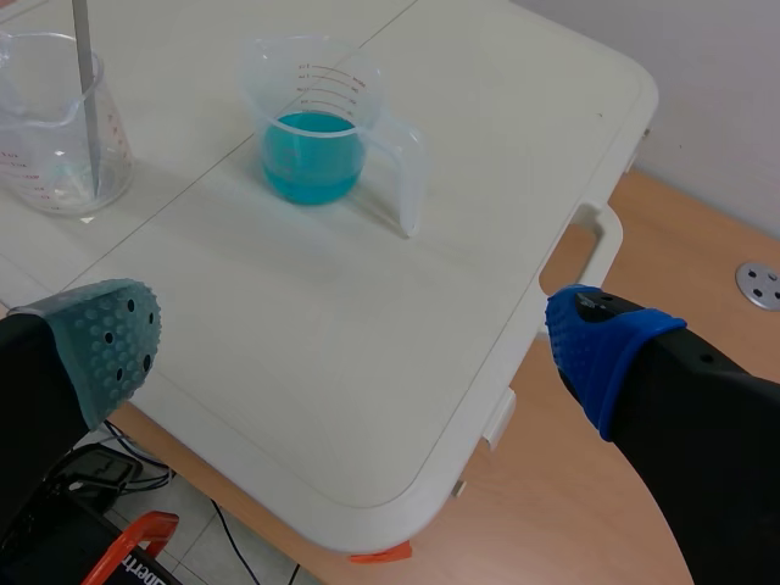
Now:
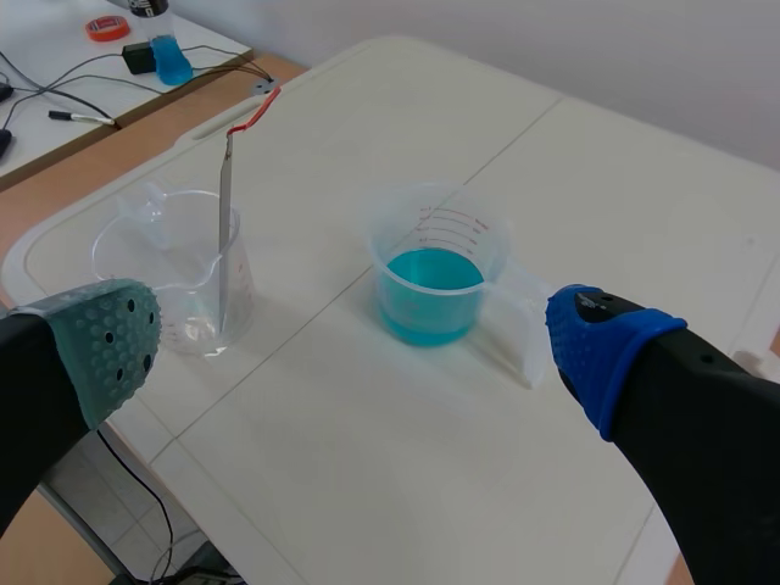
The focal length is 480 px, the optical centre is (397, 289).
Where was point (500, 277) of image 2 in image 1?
[375, 124]
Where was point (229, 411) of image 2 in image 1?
[112, 269]
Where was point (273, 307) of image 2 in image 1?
[152, 172]
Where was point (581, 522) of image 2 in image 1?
[449, 341]
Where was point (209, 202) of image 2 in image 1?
[65, 47]
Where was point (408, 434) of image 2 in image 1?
[295, 280]
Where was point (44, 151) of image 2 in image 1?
out of view
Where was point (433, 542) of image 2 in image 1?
[320, 366]
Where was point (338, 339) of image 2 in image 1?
[222, 200]
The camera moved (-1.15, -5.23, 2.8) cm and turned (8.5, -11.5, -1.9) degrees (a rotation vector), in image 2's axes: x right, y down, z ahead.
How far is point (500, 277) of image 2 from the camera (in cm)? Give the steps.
Match in image 1: (375, 124)
Lens distortion: small
Corrected for the turn = (375, 124) rotated by (-8.5, 11.5, 1.9) degrees = (475, 200)
Disparity in y = 200 - 277 = -77 px
Pixels from centre = 200 - 289 = -89 px
Depth = (focal length · move down - pixels from centre · move ahead) / disparity = (480 · (-5.23) - (-89) · 2.8) / (-77) = (-2510.4 - (-249.2)) / (-77) = -2261.2 / (-77) = 29.4 cm
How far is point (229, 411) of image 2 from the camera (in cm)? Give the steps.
Match in image 1: (112, 269)
Lens distortion: small
Corrected for the turn = (112, 269) rotated by (-8.5, 11.5, 1.9) degrees = (229, 332)
Disparity in y = 332 - 411 = -79 px
Pixels from centre = 332 - 289 = 43 px
Depth = (focal length · move down - pixels from centre · move ahead) / disparity = (480 · (-5.23) - 43 · 2.8) / (-79) = (-2510.4 - 120.4) / (-79) = -2630.8 / (-79) = 33.3 cm
